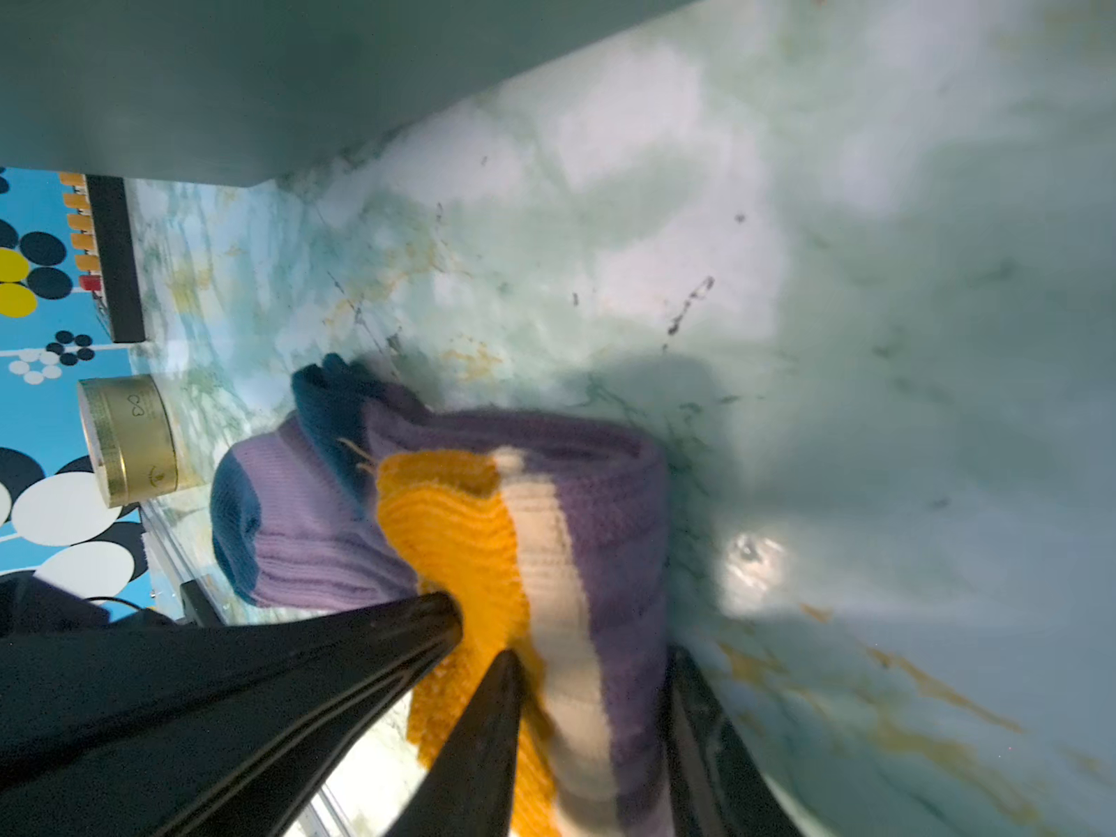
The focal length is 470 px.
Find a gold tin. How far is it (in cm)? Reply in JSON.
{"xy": [128, 434], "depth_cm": 35.5}
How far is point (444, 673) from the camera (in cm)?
11.6
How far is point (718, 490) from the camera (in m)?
0.09
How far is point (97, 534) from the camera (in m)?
0.52
